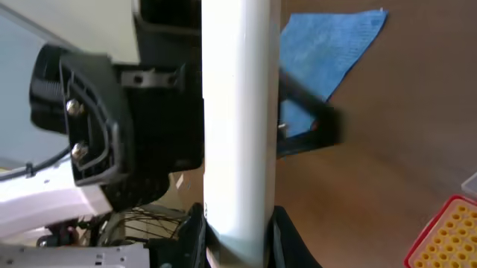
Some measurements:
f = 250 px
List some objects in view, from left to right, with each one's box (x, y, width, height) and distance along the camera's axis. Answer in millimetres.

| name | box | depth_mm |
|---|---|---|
| blue cloth | [280, 10, 108, 127] | 529 |
| clear plastic container | [461, 173, 16, 27] | 229 |

